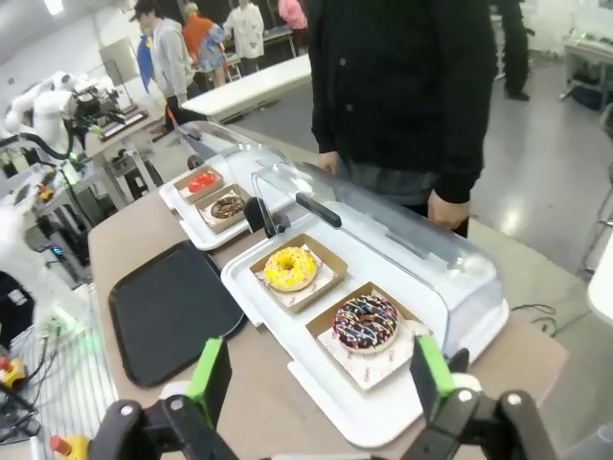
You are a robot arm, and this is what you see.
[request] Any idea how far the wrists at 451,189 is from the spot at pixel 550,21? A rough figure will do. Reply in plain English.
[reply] Straight-line distance, the wrists at 451,189 to the spot at pixel 550,21: 186 inches.
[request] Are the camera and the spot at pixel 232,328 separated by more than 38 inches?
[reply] No.
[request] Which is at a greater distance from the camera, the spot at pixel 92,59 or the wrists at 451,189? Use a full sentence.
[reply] Seen from the camera, of the spot at pixel 92,59 and the wrists at 451,189 the further one is the spot at pixel 92,59.
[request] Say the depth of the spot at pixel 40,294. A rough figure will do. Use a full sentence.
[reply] Judging by eye, the spot at pixel 40,294 is 31 inches from the camera.
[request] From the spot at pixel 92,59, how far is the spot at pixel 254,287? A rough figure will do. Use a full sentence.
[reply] The actual distance between the spot at pixel 92,59 and the spot at pixel 254,287 is close to 217 inches.
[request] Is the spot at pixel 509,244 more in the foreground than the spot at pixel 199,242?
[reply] No.
